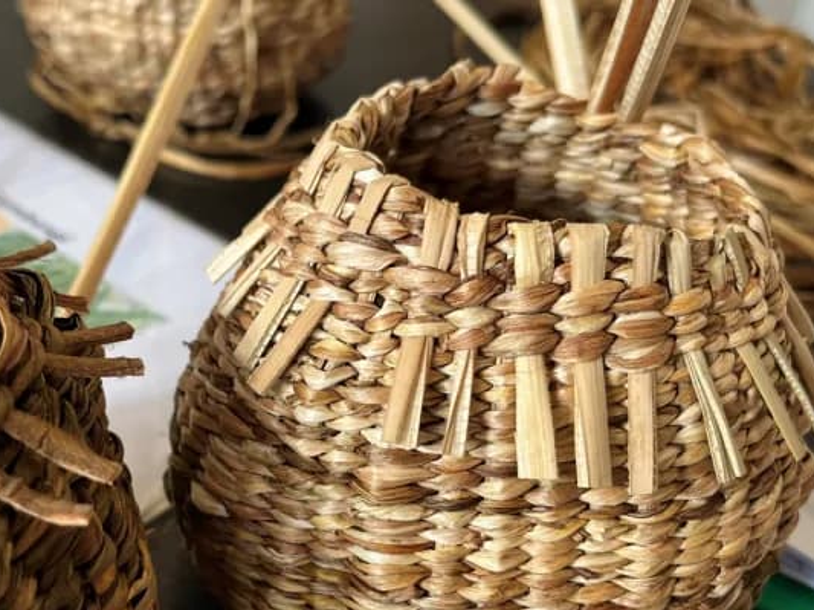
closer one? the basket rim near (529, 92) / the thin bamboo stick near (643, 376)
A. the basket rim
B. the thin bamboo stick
B
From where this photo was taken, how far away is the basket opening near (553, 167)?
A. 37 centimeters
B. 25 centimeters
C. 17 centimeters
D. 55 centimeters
A
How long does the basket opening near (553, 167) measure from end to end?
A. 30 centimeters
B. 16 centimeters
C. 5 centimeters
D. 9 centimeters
D
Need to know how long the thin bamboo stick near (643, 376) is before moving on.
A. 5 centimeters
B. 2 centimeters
A
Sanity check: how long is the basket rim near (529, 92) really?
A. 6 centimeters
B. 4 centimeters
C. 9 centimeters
C
